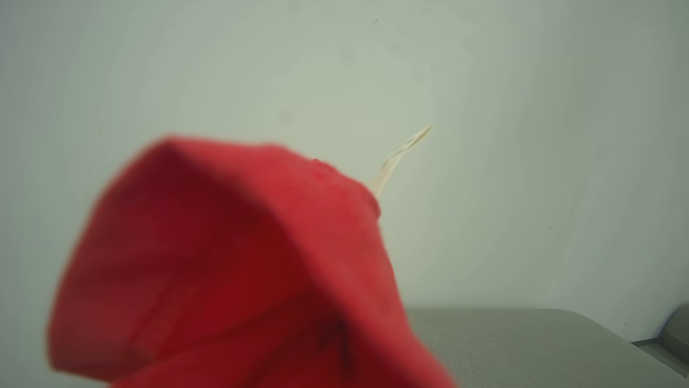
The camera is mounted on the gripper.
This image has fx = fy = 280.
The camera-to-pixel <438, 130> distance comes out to 516 millimeters.
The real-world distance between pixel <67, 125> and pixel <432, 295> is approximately 727 millimeters.
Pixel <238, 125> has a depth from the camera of 437 millimeters.
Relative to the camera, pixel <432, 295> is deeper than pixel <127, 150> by 225 millimeters.
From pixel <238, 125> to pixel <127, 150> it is 163 millimeters.
